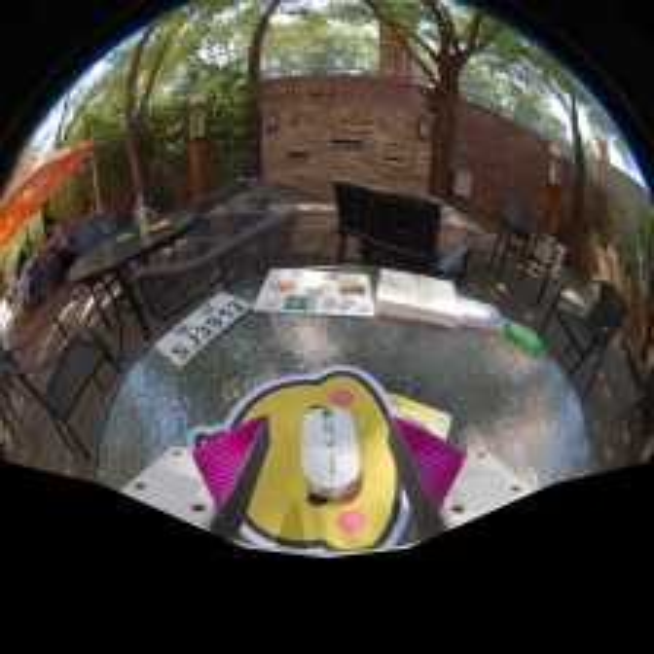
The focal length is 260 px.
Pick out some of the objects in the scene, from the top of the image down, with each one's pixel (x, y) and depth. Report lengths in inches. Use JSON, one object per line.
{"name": "black metal chair", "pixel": [217, 214], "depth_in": 79.3}
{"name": "black metal chair", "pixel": [521, 226], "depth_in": 76.2}
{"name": "black wooden chair", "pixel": [392, 229], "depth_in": 35.6}
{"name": "black metal chair", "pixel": [246, 252], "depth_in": 26.5}
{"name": "sticker sheet", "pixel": [284, 290], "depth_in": 19.2}
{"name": "green plastic package", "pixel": [524, 337], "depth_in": 14.8}
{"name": "black patio table", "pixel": [509, 401], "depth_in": 11.4}
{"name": "white computer mouse", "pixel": [331, 462], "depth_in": 8.3}
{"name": "yellow mouse pad", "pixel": [281, 512], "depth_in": 7.5}

